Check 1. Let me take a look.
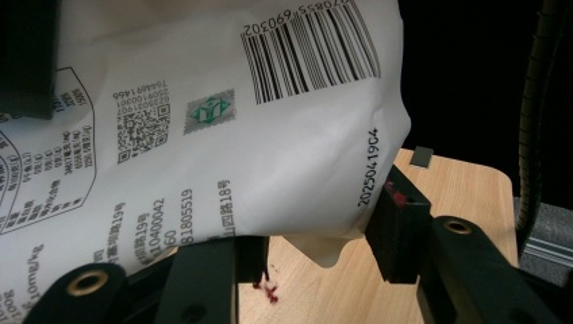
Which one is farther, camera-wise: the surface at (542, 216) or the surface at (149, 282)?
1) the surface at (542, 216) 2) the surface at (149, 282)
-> 1
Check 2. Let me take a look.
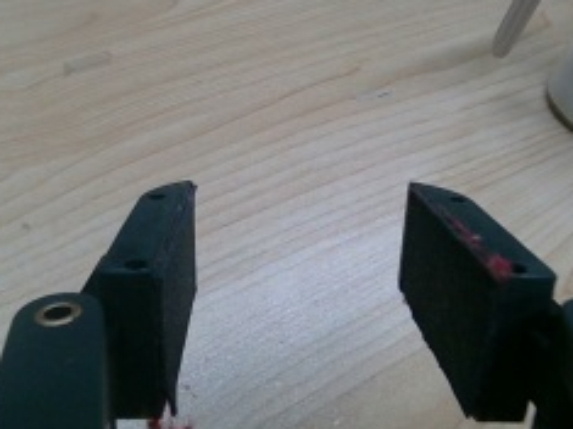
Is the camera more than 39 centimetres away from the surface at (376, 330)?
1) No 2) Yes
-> 1
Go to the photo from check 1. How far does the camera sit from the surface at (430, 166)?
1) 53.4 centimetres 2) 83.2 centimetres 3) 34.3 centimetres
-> 3
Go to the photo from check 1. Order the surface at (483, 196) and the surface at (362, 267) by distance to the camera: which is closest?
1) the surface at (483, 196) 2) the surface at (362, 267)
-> 2
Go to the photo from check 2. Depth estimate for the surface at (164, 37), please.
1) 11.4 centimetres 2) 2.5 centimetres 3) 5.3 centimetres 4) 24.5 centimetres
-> 4
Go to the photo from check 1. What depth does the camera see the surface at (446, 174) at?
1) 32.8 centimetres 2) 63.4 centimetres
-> 1
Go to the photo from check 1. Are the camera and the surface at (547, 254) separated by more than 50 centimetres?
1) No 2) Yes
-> 2
